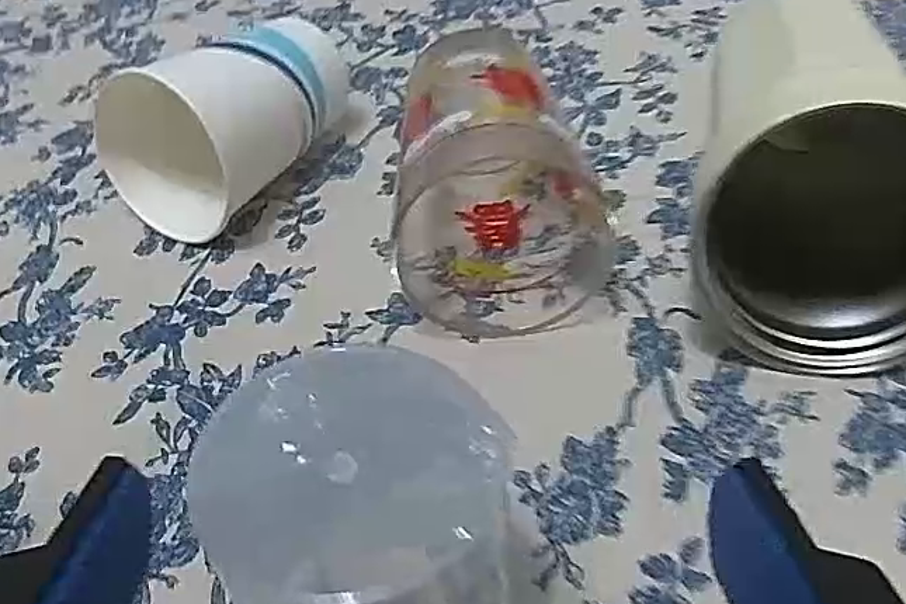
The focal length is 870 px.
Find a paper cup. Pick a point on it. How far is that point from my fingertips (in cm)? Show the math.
Where the fingertips would meet: at (436, 487), depth ≈ 12.9 cm
Paper cup: at (218, 136), depth ≈ 28.2 cm
Forward = object depth - fingertip depth = 28.2 - 12.9 = 15.3 cm
Right of the fingertips ≈ -7.2 cm
Down from the fingertips ≈ -7.4 cm
Total distance = √(forward² + right² + down²) = √(15.3² + (-7.2)² + (-7.4)²) = 18.5 cm
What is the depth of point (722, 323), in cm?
26.2
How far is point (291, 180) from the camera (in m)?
0.34
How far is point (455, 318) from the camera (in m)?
0.28
